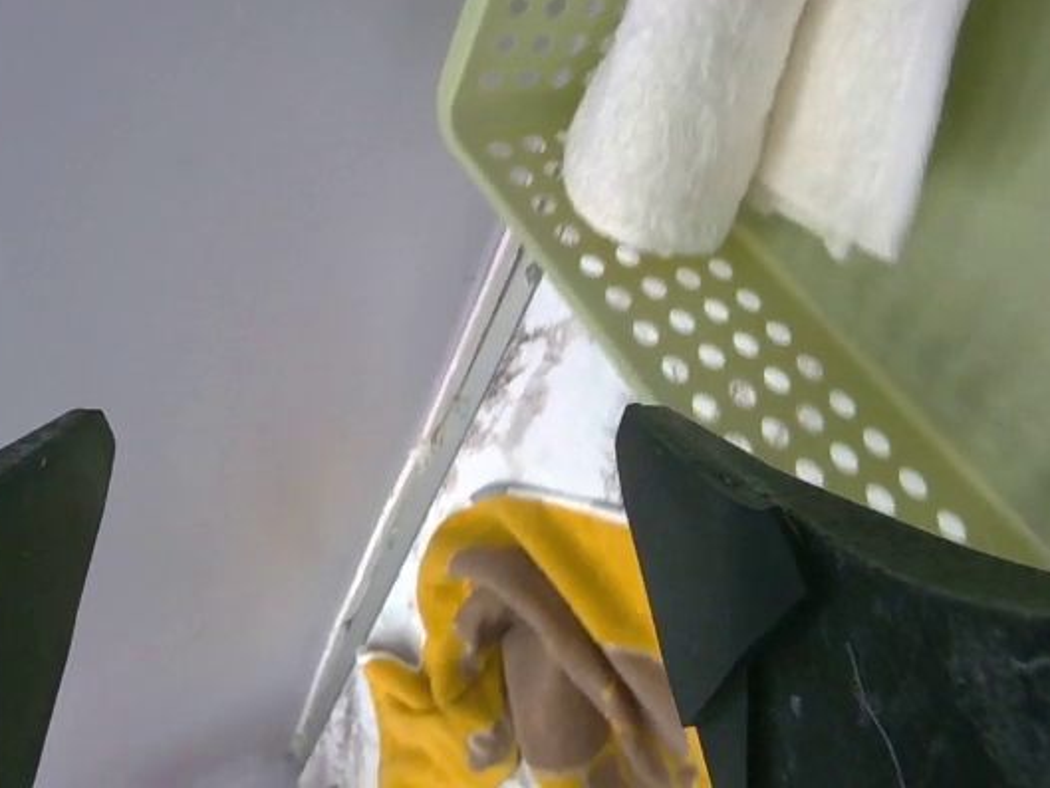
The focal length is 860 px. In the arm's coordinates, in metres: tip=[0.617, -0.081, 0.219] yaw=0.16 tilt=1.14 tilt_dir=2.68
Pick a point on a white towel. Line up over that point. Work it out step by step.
White towel: pixel (858, 112)
Spot straight below the gripper: (976, 274)
Offset right in the image ~ -0.020 m
Offset up in the image ~ 0.045 m
Image right, in the arm's axes = (cos(yaw), sin(yaw)) = (cos(0.16), sin(0.16)) = (0.987, 0.159)
Image up, in the arm's axes = (-sin(yaw), cos(yaw)) = (-0.159, 0.987)
Move = offset right * image right + offset up * image up = -0.020 * (0.987, 0.159) + 0.045 * (-0.159, 0.987) = (-0.027, 0.041) m
New position = tip + move = (0.617, -0.081) + (-0.027, 0.041) = (0.590, -0.040) m
Distance to move = sqrt((-0.027)**2 + 0.041**2) = 0.049 m
Lined up already (within 0.02 m)? 0.049 >= 0.02, so no
